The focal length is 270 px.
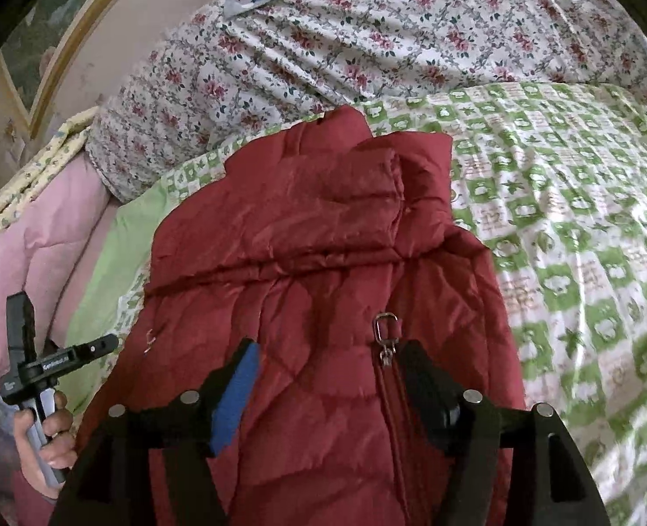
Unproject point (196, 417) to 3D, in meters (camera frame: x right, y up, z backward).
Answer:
(-0.038, -0.045, -0.064)

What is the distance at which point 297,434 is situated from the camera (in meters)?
0.163

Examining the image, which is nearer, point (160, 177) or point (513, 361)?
point (513, 361)

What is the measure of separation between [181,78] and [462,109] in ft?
1.779

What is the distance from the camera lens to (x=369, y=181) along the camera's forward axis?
24.7cm

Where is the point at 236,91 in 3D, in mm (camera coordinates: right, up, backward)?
(-172, 340, -436)

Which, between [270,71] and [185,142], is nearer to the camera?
[270,71]

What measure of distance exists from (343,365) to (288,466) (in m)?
0.087

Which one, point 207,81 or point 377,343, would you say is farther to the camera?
point 207,81

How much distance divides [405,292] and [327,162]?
0.530ft

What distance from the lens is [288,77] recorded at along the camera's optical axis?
42.4 cm

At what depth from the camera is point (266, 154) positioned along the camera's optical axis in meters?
0.427

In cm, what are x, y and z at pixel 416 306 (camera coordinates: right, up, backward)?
(6.8, -3.2, -18.8)

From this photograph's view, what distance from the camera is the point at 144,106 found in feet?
1.478

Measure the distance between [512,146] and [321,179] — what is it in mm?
266

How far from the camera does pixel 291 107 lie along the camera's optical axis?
0.464 meters

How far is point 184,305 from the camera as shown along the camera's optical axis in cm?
30.1

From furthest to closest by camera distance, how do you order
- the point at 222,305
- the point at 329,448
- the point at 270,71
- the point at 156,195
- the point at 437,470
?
the point at 156,195 → the point at 270,71 → the point at 222,305 → the point at 329,448 → the point at 437,470

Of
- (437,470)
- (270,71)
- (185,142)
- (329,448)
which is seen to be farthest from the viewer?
(185,142)

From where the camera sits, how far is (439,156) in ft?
0.864

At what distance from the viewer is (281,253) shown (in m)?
0.256

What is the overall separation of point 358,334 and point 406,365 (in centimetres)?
10.5

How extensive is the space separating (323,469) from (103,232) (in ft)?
3.084
